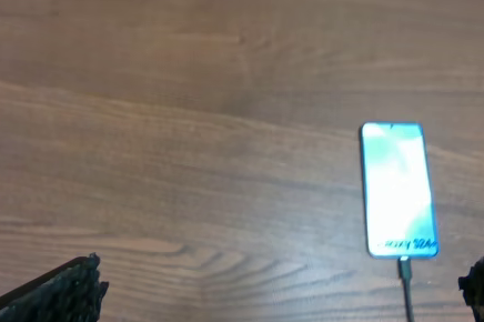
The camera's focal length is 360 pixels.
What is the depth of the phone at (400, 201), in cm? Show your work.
True size ≈ 15.7 cm
Endpoints: (395, 123), (404, 255)
Size in pixels = √((404 − 395)² + (255 − 123)²) = 132 px
Depth = focal length × true size ÷ size in pixels = 360 × 15.7 ÷ 132 = 42.8 cm
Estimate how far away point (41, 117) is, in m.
0.447
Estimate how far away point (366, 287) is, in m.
0.381
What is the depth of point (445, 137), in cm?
44.6
